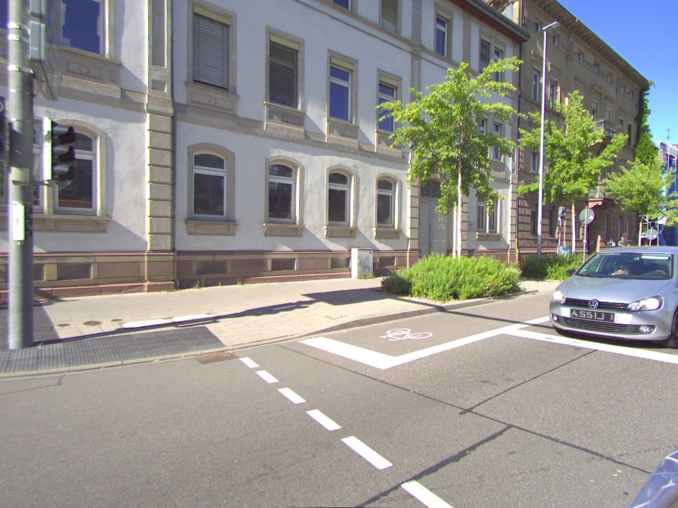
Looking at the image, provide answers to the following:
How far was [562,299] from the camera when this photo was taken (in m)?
6.89

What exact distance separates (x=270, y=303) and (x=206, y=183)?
184 inches

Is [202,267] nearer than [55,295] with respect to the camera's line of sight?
No

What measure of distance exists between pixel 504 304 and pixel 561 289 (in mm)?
3445

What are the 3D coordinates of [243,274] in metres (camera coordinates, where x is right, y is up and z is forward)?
(-2.89, -0.59, 12.70)

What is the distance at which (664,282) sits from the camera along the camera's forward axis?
6.25 metres

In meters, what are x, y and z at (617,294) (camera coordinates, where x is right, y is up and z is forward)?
(4.12, -0.57, 6.20)

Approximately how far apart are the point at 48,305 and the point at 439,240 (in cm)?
1515

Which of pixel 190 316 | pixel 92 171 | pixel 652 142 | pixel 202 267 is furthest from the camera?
pixel 652 142

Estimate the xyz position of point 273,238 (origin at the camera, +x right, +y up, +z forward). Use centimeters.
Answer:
(-207, 46, 1336)

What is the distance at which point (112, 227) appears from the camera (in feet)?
33.9

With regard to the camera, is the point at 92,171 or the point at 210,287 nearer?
the point at 92,171

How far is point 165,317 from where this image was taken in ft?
26.2

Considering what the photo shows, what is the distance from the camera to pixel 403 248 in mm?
17182

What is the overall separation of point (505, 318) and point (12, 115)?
881cm

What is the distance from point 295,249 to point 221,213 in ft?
8.75

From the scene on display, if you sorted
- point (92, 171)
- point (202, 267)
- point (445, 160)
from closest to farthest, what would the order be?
point (92, 171), point (202, 267), point (445, 160)

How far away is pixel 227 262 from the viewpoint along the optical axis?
40.6 ft

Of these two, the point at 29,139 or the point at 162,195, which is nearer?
the point at 29,139

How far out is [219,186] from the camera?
12391mm

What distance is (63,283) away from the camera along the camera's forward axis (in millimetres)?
9667

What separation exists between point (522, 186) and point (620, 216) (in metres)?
19.0

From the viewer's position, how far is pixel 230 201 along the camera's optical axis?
488 inches
